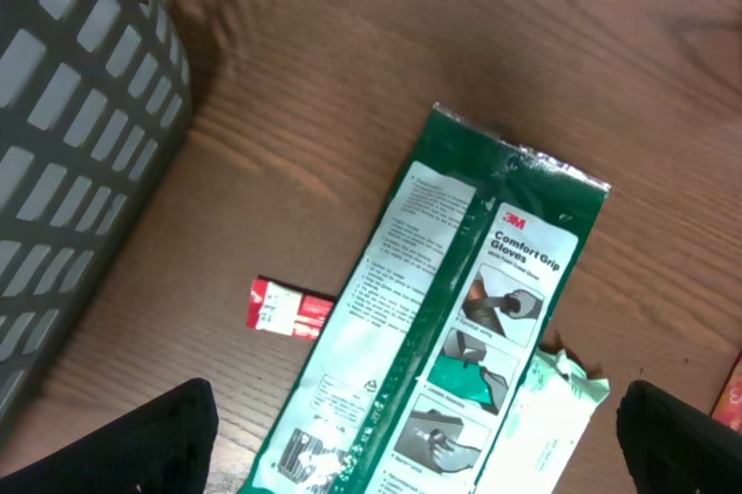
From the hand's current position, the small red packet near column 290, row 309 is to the left.
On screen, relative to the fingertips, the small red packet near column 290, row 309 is higher.
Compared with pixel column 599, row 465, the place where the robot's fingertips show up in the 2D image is higher.
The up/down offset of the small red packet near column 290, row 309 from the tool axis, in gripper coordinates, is 10.2 centimeters down.
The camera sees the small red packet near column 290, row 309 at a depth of 30.9 centimeters.
